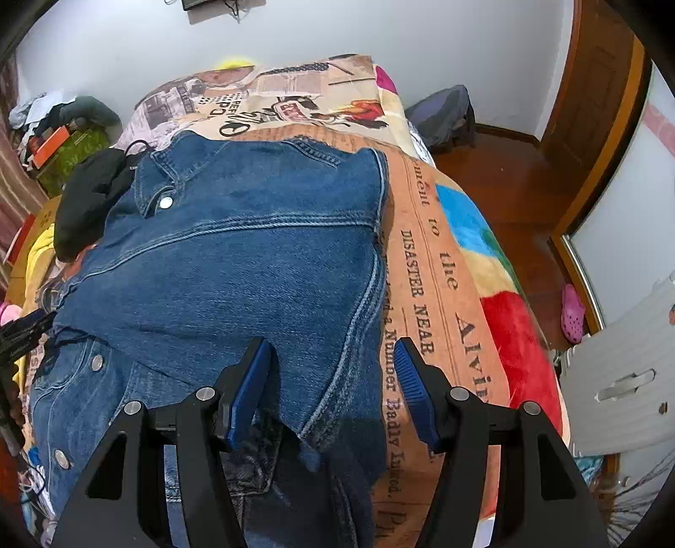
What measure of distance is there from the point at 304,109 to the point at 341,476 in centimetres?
61.8

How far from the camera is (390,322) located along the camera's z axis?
0.16 meters

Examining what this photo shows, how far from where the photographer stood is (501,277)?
0.19m

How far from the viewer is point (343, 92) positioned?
1.715 ft

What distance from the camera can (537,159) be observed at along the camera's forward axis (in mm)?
1245

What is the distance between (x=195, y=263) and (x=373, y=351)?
0.384 feet

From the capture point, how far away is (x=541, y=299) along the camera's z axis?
750 mm

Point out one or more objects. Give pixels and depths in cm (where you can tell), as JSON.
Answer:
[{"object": "printed bedspread", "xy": [438, 295], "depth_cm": 17.3}, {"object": "wooden door", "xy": [598, 97]}, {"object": "jacket", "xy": [236, 261], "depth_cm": 14.4}]

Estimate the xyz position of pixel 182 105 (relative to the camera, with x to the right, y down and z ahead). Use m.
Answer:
(-0.388, -0.461, 0.491)

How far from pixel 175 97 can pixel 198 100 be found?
0.08m

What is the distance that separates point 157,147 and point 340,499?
1.927 ft

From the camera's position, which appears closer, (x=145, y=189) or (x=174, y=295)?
(x=174, y=295)

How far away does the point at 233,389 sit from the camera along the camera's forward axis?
0.249 feet

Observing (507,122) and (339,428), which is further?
(507,122)

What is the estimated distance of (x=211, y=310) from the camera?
5.05 inches

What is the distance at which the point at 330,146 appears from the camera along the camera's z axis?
0.839 ft

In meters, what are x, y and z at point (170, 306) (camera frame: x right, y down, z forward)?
(-0.094, 0.016, 0.132)

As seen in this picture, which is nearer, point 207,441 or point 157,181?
point 207,441
